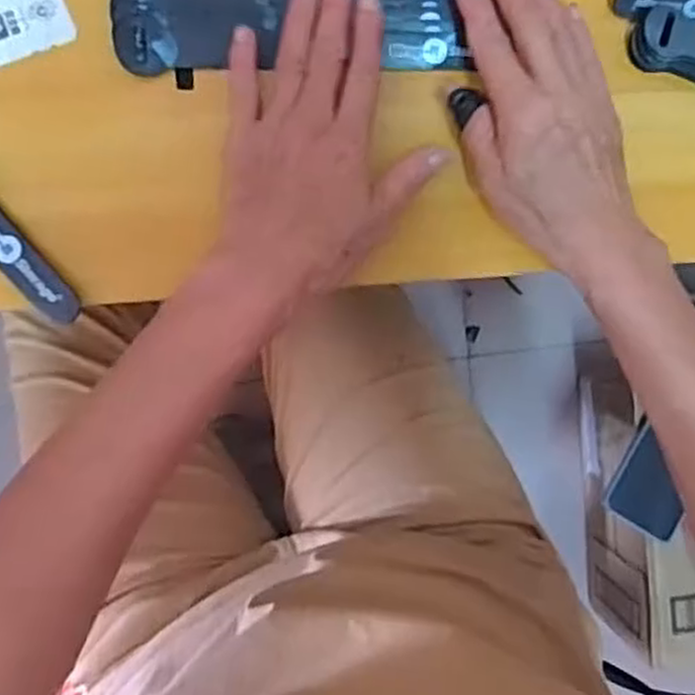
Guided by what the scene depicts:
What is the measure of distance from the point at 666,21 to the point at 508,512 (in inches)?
12.50

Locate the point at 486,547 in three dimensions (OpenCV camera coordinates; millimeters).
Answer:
(87, 123, 489)

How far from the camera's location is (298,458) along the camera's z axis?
1.824 ft

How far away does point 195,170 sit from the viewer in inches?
15.82

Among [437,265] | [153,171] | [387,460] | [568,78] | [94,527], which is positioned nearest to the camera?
[94,527]

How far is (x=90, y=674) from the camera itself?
500 millimetres

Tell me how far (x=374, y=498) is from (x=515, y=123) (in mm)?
269

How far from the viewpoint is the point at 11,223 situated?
0.387m

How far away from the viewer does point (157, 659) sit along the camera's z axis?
458 mm

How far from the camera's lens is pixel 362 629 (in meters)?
0.384

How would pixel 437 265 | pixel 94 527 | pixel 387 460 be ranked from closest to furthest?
pixel 94 527, pixel 437 265, pixel 387 460

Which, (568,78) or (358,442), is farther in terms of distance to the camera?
(358,442)

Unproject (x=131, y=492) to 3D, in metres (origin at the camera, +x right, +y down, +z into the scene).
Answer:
(-0.085, 0.056, 0.328)

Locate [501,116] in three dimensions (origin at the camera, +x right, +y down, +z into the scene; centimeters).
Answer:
(7.5, -11.3, 36.4)

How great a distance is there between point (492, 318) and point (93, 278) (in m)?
0.586

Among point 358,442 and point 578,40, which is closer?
point 578,40

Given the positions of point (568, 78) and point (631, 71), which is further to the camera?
point (631, 71)

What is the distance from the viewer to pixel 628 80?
412 millimetres

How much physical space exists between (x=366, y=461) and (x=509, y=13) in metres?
0.297

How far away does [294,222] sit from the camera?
13.88 inches

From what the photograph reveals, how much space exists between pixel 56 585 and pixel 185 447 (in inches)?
2.65

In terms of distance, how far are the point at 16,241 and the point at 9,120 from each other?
0.197 feet

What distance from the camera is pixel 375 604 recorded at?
1.325 ft
